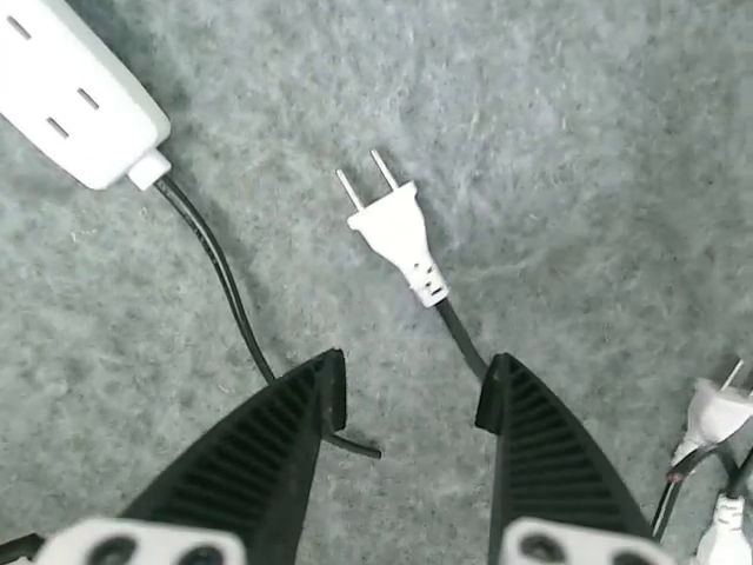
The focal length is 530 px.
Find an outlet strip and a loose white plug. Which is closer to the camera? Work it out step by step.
Outlet strip: at (71, 95), depth ≈ 14.3 cm
Loose white plug: at (393, 230), depth ≈ 17.3 cm
Comparison: 14.3 < 17.3
Answer: outlet strip
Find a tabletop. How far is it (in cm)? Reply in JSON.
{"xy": [612, 105], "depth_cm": 17.8}
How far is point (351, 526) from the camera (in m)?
0.217
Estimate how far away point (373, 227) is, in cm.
17.2
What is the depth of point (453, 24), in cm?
16.5
